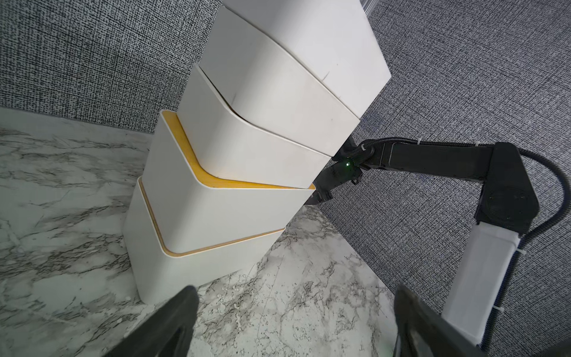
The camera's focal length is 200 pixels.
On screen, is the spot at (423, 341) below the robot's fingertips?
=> yes
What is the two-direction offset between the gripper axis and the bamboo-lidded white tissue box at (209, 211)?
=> 8.1 centimeters to the left, then 2.4 centimeters down
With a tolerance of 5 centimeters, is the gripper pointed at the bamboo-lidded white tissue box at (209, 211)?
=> no
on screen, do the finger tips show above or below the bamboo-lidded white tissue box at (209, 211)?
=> below
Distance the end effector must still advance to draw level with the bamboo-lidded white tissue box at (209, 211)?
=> 9.9 centimeters
